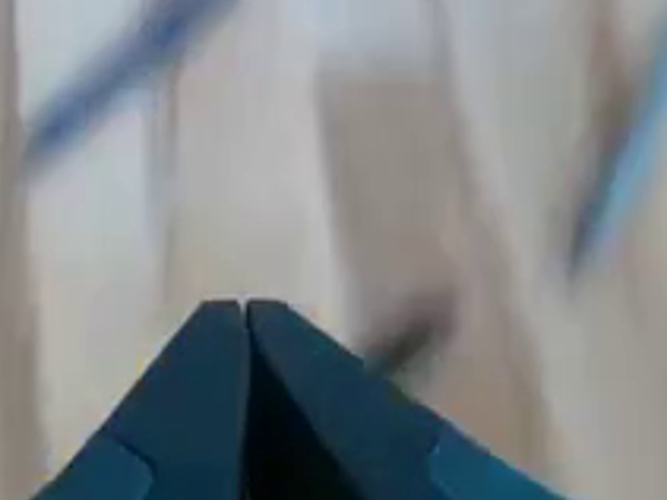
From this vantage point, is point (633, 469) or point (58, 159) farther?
point (58, 159)

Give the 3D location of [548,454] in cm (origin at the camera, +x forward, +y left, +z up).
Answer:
(27.7, -5.2, -5.1)

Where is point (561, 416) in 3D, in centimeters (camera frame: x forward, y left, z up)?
(27.9, -5.6, -4.2)

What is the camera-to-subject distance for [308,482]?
0.080 meters

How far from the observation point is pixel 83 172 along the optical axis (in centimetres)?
30.0

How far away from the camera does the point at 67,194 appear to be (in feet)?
0.980

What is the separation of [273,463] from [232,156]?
217 millimetres

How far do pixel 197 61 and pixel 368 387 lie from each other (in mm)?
237

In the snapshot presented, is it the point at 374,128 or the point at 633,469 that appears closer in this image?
the point at 633,469

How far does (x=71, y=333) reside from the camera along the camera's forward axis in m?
0.289

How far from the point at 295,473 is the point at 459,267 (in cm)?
21.0

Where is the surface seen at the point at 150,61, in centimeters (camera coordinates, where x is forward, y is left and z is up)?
(30.9, 5.7, 5.8)

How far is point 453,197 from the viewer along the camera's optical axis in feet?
0.966

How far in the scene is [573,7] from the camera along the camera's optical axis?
0.307 m

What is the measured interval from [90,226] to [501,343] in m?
0.119

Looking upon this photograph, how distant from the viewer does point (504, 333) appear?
0.935 feet

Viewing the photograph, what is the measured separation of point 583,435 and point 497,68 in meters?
0.103

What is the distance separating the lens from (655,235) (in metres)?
0.290

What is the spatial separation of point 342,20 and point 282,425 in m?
0.238

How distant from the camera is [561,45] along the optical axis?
0.997ft
